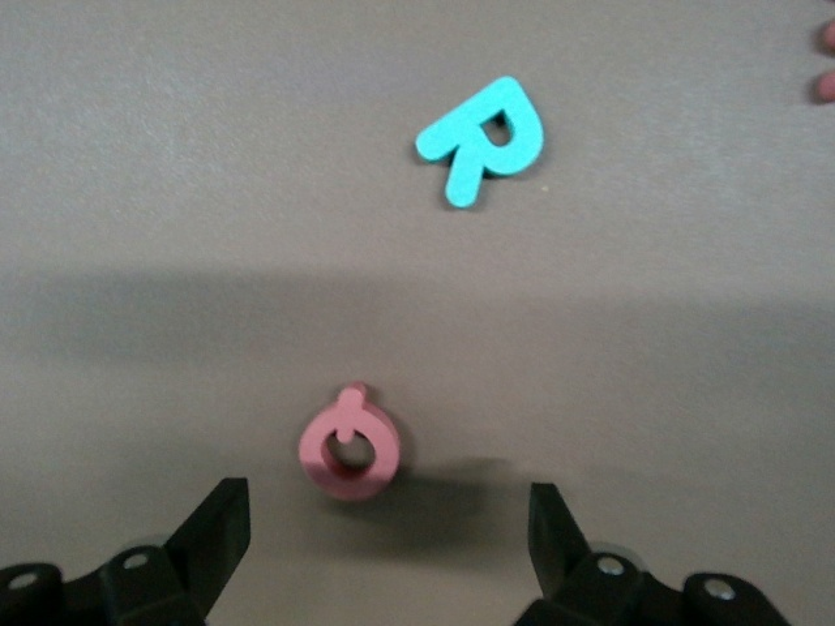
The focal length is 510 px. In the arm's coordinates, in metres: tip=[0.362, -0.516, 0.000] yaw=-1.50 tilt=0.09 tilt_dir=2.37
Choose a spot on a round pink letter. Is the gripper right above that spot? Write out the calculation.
Round pink letter: pixel (349, 447)
Where the gripper would land: (393, 494)
Offset right in the image ≈ -0.015 m
Offset up in the image ≈ 0.017 m
Image right, in the arm's axes = (cos(yaw), sin(yaw)) = (cos(-1.50), sin(-1.50)) = (0.071, -0.997)
Image up, in the arm's axes = (-sin(yaw), cos(yaw)) = (0.997, 0.071)
Move = offset right × image right + offset up × image up = -0.015 × (0.071, -0.997) + 0.017 × (0.997, 0.071) = (0.016, 0.016) m
Target = tip + move = (0.362, -0.516) + (0.016, 0.016) = (0.378, -0.500) m
Distance to move = √(0.016² + 0.016²) = 0.023 m
Lined up (within 0.02 m)? 0.023 ≥ 0.02, so no
